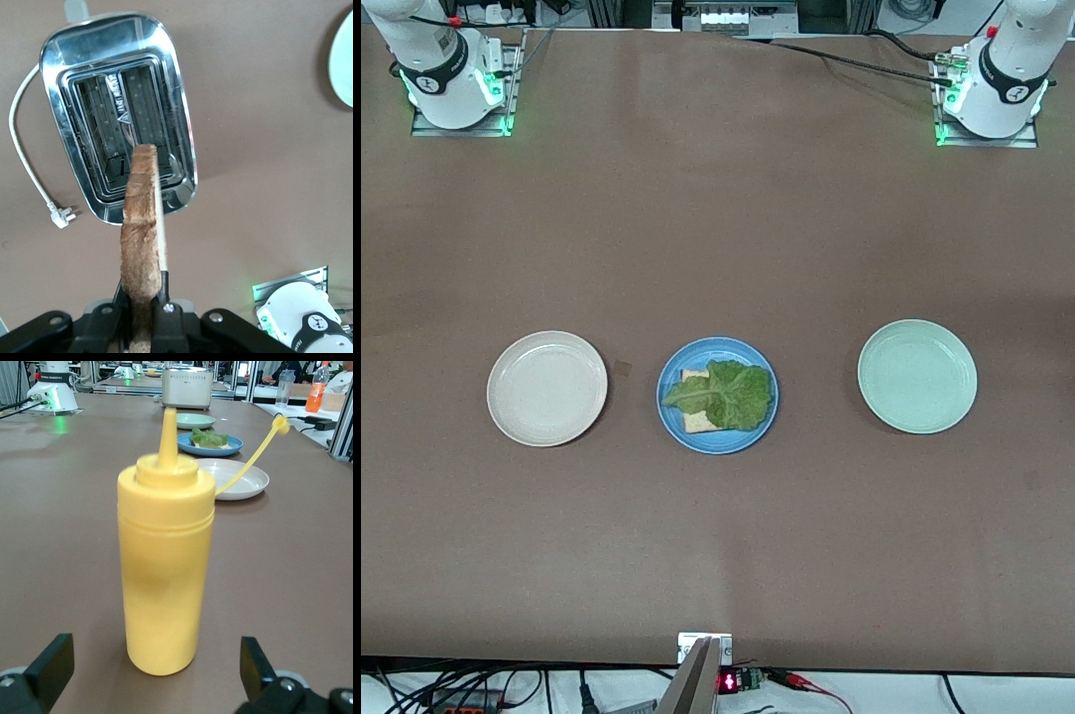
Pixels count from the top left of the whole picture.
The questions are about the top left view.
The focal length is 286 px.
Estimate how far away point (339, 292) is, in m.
0.74
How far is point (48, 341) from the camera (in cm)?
10.2
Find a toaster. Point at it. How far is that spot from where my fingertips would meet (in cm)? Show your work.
Where the fingertips would meet: at (145, 287), depth ≈ 16.4 cm
Toaster: at (66, 88), depth ≈ 31.2 cm
Ahead = object depth − fingertip depth = 31.2 − 16.4 = 14.8 cm
Right of the fingertips ≈ -9.6 cm
Down from the fingertips ≈ -16.2 cm
Straight-line distance = √(ahead² + right² + down²) = √(14.8² + (-9.6)² + (-16.2)²) = 24.0 cm
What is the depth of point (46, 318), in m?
0.11
